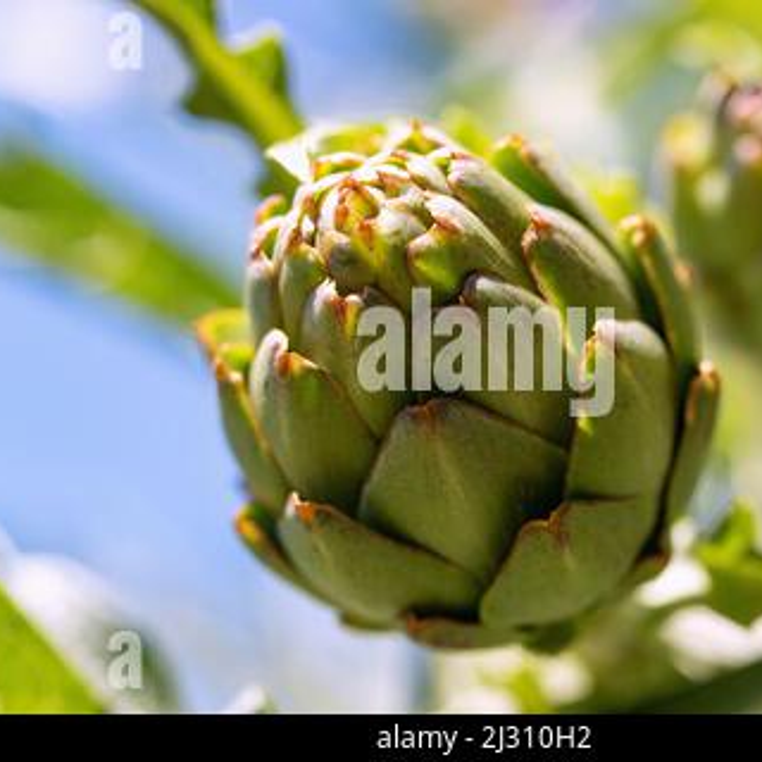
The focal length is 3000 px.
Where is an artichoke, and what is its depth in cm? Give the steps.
Position in the image: (436, 446)
Edges: (322, 132), (575, 627)
Apparent span = sqrt((575 - 322)^2 + (627 - 132)^2) = 556 px
True span ≈ 9.5 cm
Distance = focal length * true span / apparent span = 3000 * 9.5 / 556 = 51.3 cm
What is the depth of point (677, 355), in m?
0.529
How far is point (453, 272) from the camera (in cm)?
50.1
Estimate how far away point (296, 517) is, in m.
0.515
